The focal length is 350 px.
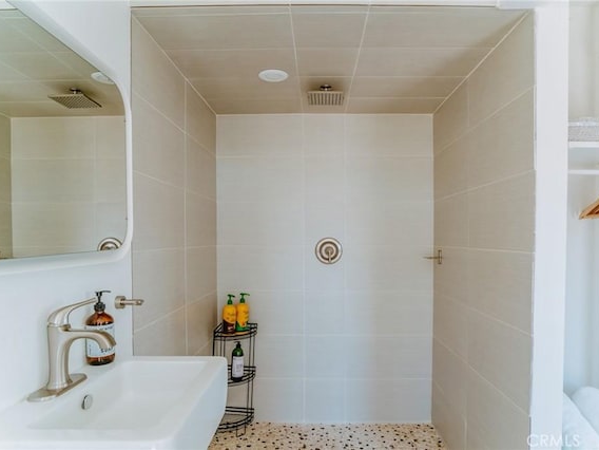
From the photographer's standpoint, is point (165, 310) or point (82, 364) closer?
point (82, 364)

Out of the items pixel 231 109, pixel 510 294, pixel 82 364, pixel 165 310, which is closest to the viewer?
pixel 82 364

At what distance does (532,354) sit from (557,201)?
1.71ft

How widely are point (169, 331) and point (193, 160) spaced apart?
0.87 metres

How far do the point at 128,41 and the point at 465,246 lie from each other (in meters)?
1.66

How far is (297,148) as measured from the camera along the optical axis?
2235 millimetres

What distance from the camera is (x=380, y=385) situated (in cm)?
219

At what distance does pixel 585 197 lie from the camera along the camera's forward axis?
61.1 inches

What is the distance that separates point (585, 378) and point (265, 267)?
68.9 inches

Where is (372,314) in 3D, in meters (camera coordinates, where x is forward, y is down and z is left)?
(2.20, 0.57, -0.47)

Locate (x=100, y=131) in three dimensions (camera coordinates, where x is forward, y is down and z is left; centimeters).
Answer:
(105, -28, 59)

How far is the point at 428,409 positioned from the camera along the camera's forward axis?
7.15 feet

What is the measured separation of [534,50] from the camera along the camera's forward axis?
115cm

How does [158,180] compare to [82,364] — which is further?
[158,180]

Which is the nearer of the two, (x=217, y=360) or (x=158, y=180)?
(x=217, y=360)

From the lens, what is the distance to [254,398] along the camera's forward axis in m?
2.24

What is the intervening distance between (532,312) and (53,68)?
1601 mm

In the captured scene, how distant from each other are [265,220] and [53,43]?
1.47 m

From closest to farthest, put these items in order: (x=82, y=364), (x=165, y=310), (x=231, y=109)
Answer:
1. (x=82, y=364)
2. (x=165, y=310)
3. (x=231, y=109)

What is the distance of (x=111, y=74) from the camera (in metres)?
1.11

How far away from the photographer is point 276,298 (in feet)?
7.31

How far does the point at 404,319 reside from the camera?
2187mm

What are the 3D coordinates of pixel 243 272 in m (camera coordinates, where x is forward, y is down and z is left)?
(2.24, 0.30, 0.36)
